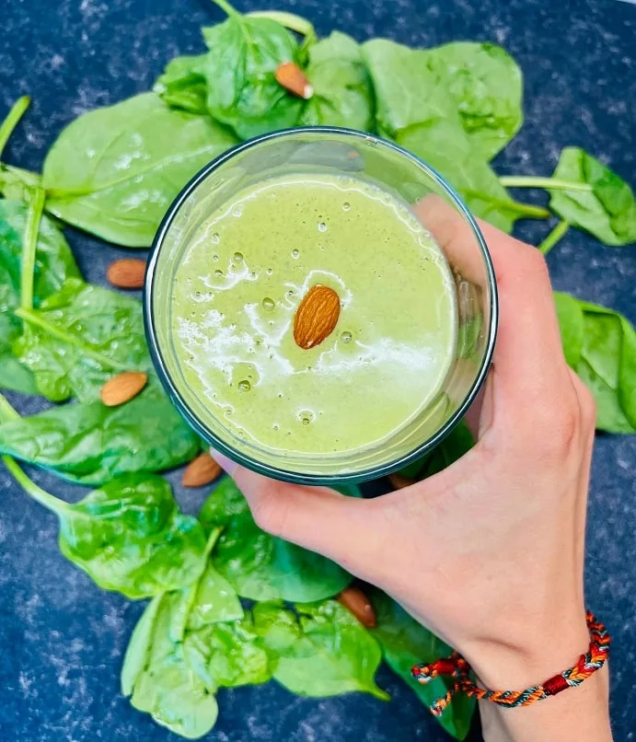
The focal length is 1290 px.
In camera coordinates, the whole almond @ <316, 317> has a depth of 38.5 cm.
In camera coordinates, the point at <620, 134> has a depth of 48.4 cm.
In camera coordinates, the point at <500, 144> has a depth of 46.9 cm.
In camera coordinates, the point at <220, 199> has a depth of 40.2 cm.
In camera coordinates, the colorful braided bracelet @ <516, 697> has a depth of 41.8 cm.
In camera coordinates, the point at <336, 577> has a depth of 45.5 cm.
